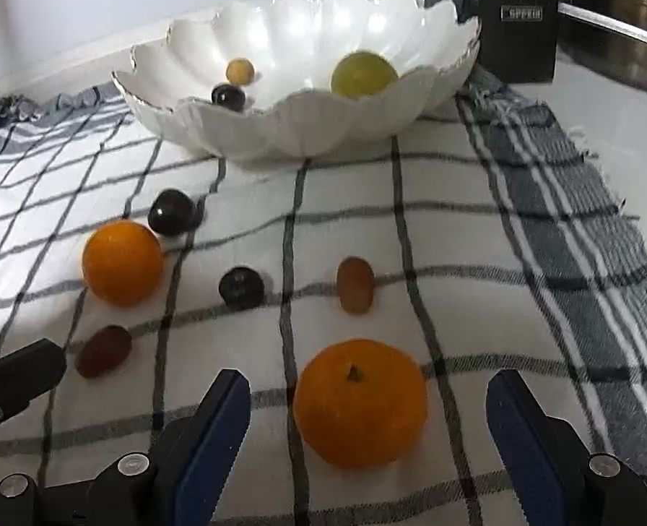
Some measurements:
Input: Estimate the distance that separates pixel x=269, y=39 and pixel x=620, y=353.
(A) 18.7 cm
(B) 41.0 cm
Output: (B)
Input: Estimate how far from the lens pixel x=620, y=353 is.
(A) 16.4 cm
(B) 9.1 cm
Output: (A)
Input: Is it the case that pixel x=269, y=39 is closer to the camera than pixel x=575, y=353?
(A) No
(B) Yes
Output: (A)
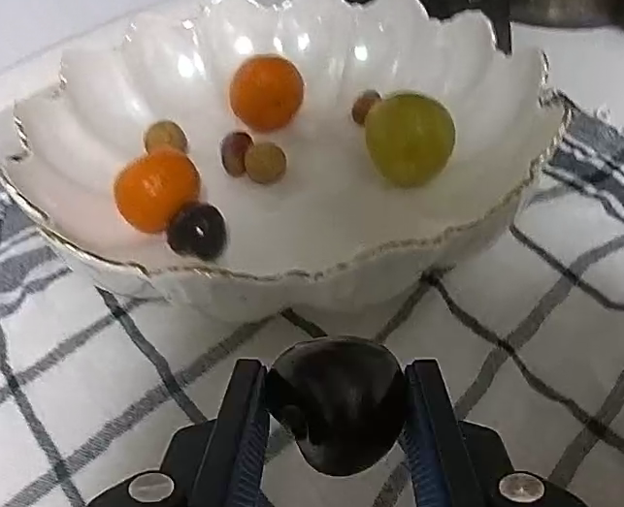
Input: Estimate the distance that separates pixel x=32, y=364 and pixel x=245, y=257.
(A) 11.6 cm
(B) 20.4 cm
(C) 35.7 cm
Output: (A)
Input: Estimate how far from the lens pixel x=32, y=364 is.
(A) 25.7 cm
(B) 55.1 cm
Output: (A)
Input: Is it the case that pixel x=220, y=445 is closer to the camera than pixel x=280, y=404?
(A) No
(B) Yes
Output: (B)
